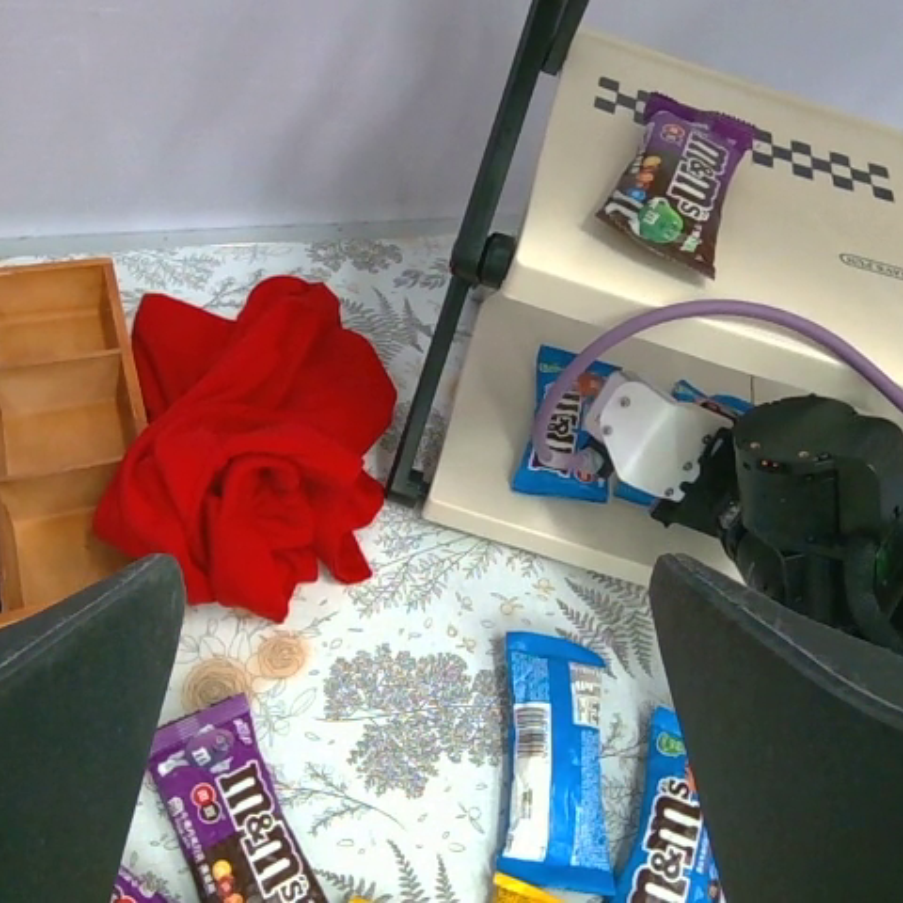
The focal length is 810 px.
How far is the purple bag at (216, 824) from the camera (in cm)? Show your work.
Physical span ≈ 5.0 cm
Opposite edges: (178, 840), (276, 800)
Apparent span = sqrt((276 - 178)^2 + (840 - 800)^2) = 106 px
Depth = focal length * physical span / apparent span = 810 * 5.0 / 106 = 38.2 cm
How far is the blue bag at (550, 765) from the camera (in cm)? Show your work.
Physical span ≈ 5.4 cm
Opposite edges: (509, 765), (603, 767)
Apparent span = sqrt((603 - 509)^2 + (767 - 765)^2) = 94 px
Depth = focal length * physical span / apparent span = 810 * 5.4 / 94 = 46.5 cm
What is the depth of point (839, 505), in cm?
36.2
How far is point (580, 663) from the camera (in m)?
0.491
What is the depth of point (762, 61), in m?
0.719
